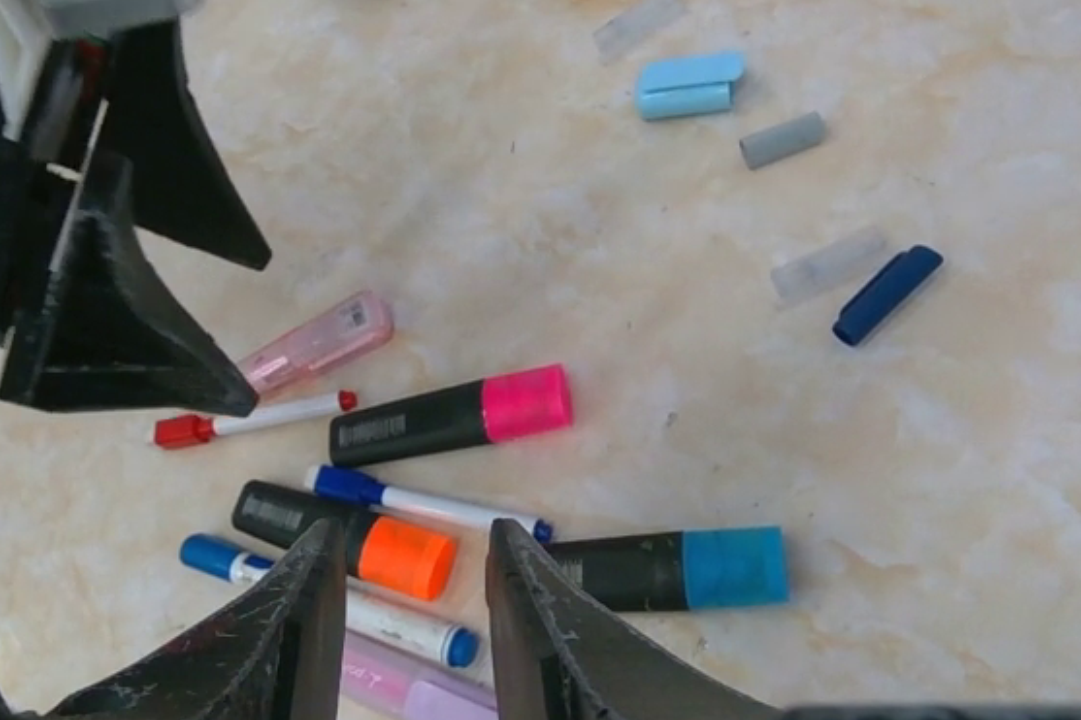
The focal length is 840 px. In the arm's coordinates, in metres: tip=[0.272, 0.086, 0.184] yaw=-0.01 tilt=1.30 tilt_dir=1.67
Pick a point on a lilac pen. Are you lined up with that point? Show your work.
Lilac pen: at (443, 705)
Spot straight below the gripper: (610, 665)
Offset right in the image ~ -0.058 m
Offset up in the image ~ -0.013 m
Image right, in the arm's axes = (cos(yaw), sin(yaw)) = (cos(-0.01), sin(-0.01)) = (1.000, -0.010)
Image up, in the arm's axes = (-sin(yaw), cos(yaw)) = (0.010, 1.000)
Move = offset right * image right + offset up * image up = -0.058 * (1.000, -0.010) + (-0.013) * (0.010, 1.000) = (-0.058, -0.012) m
New position = tip + move = (0.272, 0.086) + (-0.058, -0.012) = (0.214, 0.074) m
Distance to move = sqrt((-0.058)**2 + (-0.012)**2) = 0.059 m
Lined up (within 0.02 m)? 0.059 >= 0.02, so no
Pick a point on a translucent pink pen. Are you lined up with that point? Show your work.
Translucent pink pen: at (352, 327)
Spot straight below the gripper: (610, 665)
Offset right in the image ~ -0.101 m
Offset up in the image ~ 0.151 m
Image right, in the arm's axes = (cos(yaw), sin(yaw)) = (cos(-0.01), sin(-0.01)) = (1.000, -0.010)
Image up, in the arm's axes = (-sin(yaw), cos(yaw)) = (0.010, 1.000)
Move = offset right * image right + offset up * image up = -0.101 * (1.000, -0.010) + 0.151 * (0.010, 1.000) = (-0.099, 0.152) m
New position = tip + move = (0.272, 0.086) + (-0.099, 0.152) = (0.173, 0.238) m
Distance to move = sqrt((-0.099)**2 + 0.152**2) = 0.181 m
Lined up (within 0.02 m)? 0.181 >= 0.02, so no
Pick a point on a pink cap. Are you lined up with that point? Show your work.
Pink cap: at (523, 398)
Spot straight below the gripper: (610, 665)
Offset right in the image ~ -0.022 m
Offset up in the image ~ 0.100 m
Image right, in the arm's axes = (cos(yaw), sin(yaw)) = (cos(-0.01), sin(-0.01)) = (1.000, -0.010)
Image up, in the arm's axes = (-sin(yaw), cos(yaw)) = (0.010, 1.000)
Move = offset right * image right + offset up * image up = -0.022 * (1.000, -0.010) + 0.100 * (0.010, 1.000) = (-0.021, 0.100) m
New position = tip + move = (0.272, 0.086) + (-0.021, 0.100) = (0.251, 0.186) m
Distance to move = sqrt((-0.021)**2 + 0.100**2) = 0.102 m
Lined up (within 0.02 m)? 0.102 >= 0.02, so no
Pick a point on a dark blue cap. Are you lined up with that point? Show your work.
Dark blue cap: at (905, 272)
Spot straight below the gripper: (610, 665)
Offset right in the image ~ 0.118 m
Offset up in the image ~ 0.125 m
Image right, in the arm's axes = (cos(yaw), sin(yaw)) = (cos(-0.01), sin(-0.01)) = (1.000, -0.010)
Image up, in the arm's axes = (-sin(yaw), cos(yaw)) = (0.010, 1.000)
Move = offset right * image right + offset up * image up = 0.118 * (1.000, -0.010) + 0.125 * (0.010, 1.000) = (0.119, 0.124) m
New position = tip + move = (0.272, 0.086) + (0.119, 0.124) = (0.391, 0.210) m
Distance to move = sqrt(0.119**2 + 0.124**2) = 0.172 m
Lined up (within 0.02 m)? 0.172 >= 0.02, so no
